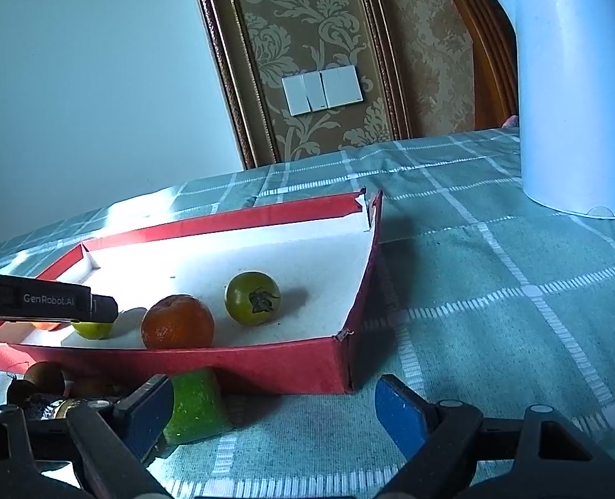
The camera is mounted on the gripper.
Between the spot at pixel (x=317, y=193) and the spot at pixel (x=41, y=166), the one lying at greater depth is the spot at pixel (x=41, y=166).
Looking through the camera, the bright green fruit at pixel (x=196, y=406) is about 16.7 cm away.
The image puts the spot at pixel (x=460, y=205) at a depth of 37.6 cm.
The distance from the camera to the tablecloth at pixel (x=529, y=313) is 21.3 cm.
